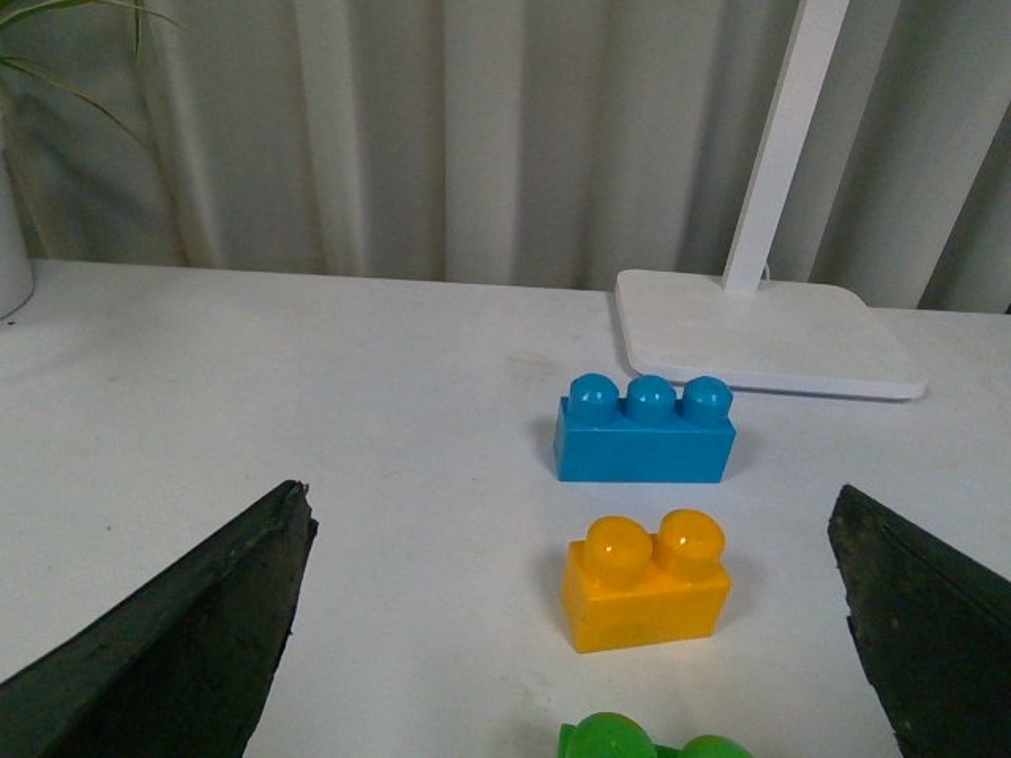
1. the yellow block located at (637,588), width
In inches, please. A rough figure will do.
3 in.
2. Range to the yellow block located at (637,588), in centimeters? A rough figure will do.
26 cm.
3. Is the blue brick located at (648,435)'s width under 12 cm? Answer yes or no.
Yes.
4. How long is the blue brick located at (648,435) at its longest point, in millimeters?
100 mm.
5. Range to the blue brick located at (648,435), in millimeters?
349 mm.
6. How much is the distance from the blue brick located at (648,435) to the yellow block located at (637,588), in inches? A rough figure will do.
4 in.
